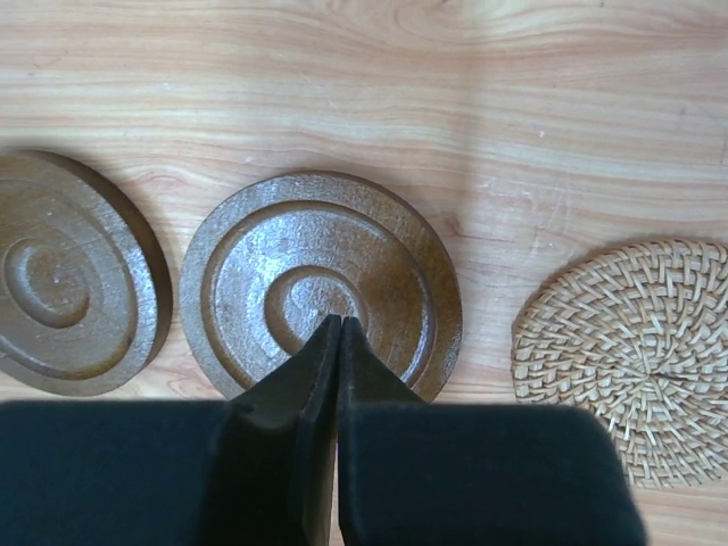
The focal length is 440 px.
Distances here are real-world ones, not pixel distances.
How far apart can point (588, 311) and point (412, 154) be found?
8.3 cm

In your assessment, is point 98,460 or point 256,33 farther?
point 256,33

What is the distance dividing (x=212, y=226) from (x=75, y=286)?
7.3 centimetres

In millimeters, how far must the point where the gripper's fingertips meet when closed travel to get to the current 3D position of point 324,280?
22

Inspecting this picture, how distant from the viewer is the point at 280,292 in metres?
0.168

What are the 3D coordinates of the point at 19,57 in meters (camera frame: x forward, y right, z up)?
(0.164, -0.128, 0.080)

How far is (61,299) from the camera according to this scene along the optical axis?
0.627ft

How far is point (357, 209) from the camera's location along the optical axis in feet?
0.495

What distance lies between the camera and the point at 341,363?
0.333 ft

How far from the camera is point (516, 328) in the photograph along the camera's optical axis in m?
0.162

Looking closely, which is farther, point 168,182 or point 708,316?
point 168,182

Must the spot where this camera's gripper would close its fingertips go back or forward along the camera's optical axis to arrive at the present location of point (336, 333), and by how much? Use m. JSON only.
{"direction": "back", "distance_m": 0.025}

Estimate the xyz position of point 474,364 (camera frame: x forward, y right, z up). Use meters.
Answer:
(0.174, 0.045, -0.037)

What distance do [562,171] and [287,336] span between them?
0.379ft

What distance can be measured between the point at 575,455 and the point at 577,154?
0.441 ft

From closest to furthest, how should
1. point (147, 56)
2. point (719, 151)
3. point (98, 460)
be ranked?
point (98, 460)
point (719, 151)
point (147, 56)

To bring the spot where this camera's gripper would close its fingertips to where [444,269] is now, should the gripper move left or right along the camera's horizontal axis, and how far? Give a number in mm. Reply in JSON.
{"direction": "right", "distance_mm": 35}

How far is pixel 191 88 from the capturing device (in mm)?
157

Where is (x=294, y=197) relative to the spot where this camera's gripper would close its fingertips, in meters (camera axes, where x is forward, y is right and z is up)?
(0.005, -0.017, 0.045)

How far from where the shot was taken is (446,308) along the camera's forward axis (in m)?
0.157

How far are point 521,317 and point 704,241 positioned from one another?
0.207 feet

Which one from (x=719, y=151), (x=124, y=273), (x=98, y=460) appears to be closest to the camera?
(x=98, y=460)

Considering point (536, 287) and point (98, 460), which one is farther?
point (536, 287)

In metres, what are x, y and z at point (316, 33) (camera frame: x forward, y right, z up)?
(0.144, -0.014, 0.078)

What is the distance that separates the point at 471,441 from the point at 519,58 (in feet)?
0.451

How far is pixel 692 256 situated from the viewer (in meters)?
0.143

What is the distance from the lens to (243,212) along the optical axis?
0.160 m
